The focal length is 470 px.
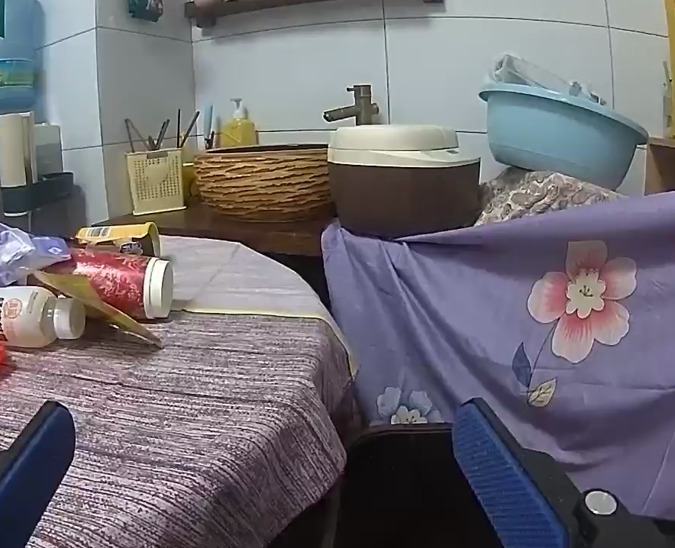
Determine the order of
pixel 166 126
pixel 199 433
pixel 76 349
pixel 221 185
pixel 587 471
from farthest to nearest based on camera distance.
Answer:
pixel 166 126 → pixel 221 185 → pixel 587 471 → pixel 76 349 → pixel 199 433

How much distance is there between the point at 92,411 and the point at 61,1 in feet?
3.702

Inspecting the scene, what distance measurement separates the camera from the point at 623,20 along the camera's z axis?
35.06 inches

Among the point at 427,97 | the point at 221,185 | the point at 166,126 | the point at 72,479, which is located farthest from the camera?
the point at 427,97

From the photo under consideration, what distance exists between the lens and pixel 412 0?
105.2 cm

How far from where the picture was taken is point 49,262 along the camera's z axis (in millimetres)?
402

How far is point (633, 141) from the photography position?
27.88 inches

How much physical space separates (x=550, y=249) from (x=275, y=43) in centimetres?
96.7

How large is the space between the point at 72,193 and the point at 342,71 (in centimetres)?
78.0

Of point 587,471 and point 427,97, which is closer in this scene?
point 587,471

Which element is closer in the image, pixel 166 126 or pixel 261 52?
pixel 166 126

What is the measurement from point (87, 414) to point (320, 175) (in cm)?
66.5

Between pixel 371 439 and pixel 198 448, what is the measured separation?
0.314 m

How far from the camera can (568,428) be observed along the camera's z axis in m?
0.552

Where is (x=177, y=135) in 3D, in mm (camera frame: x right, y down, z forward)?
(-451, -402, 1254)

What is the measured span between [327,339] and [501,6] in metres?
0.999

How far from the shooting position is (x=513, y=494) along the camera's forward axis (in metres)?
0.082

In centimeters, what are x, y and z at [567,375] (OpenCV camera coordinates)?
(30.3, 13.0, 55.0)

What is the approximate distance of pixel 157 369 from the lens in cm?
37.6

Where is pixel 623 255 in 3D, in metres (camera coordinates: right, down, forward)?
(0.367, -0.022, 0.518)

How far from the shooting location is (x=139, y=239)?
1.674 ft

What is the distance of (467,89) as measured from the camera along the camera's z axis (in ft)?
3.567

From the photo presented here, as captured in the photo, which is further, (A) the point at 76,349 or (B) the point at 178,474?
(A) the point at 76,349
